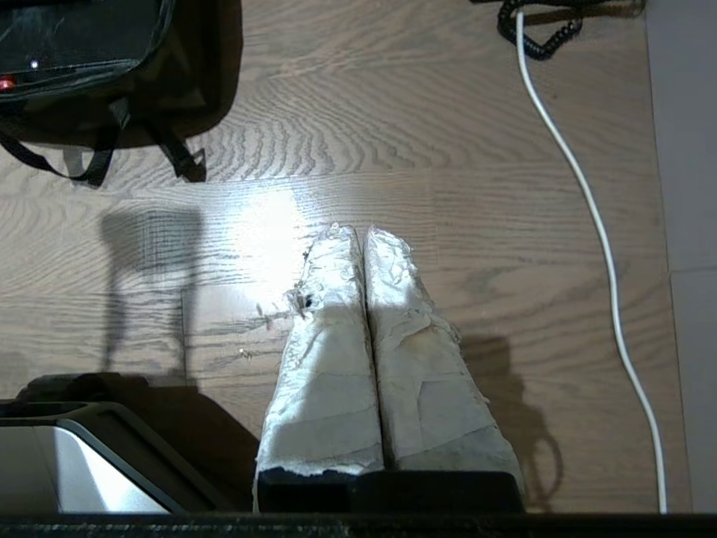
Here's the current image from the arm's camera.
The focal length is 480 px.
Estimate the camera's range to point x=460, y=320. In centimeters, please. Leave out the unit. 59.8
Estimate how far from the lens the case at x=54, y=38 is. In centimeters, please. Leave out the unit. 45.9
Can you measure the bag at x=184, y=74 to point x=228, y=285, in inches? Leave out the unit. 9.8
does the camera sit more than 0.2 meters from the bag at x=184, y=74 Yep
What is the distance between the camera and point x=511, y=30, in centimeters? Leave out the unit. 60.5
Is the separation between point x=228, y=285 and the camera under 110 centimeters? Yep
